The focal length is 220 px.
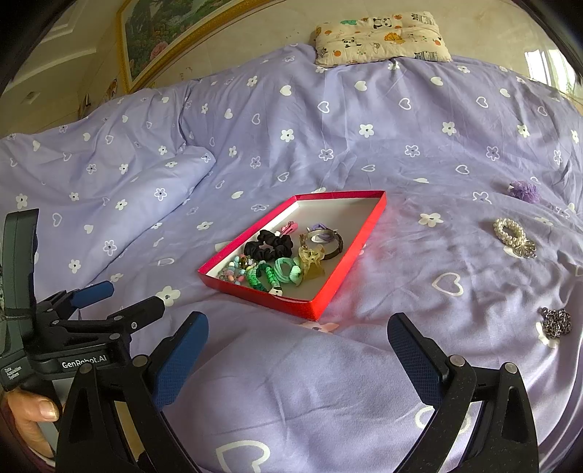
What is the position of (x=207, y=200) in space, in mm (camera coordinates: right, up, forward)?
(-280, 158, 661)

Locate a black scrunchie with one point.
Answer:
[267, 245]

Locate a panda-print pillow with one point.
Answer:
(379,36)

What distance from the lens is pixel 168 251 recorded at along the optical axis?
44.9 centimetres

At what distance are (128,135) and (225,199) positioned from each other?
0.571 m

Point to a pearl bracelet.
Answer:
(514,237)

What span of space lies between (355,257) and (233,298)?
16.3cm

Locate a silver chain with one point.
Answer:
[555,321]

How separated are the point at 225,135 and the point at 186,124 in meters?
0.247

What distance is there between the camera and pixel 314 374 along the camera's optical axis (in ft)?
0.450

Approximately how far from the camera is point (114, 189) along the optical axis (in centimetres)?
60.3

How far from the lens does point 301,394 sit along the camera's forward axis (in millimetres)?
129

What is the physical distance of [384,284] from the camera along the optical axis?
8.96 inches

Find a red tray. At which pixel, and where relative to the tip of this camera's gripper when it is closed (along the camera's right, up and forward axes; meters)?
[321,305], offset (0.024, -0.018, 0.085)

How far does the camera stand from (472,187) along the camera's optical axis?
34.7 centimetres

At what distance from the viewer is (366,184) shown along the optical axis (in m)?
0.468

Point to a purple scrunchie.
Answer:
(525, 191)

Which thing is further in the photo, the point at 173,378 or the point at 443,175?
the point at 443,175

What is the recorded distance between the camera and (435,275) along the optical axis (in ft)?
0.715

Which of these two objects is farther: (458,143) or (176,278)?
(458,143)

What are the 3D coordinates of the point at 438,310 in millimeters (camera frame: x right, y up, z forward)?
(132, -57, 173)

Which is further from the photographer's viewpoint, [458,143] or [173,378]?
[458,143]

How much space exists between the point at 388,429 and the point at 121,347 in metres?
0.163
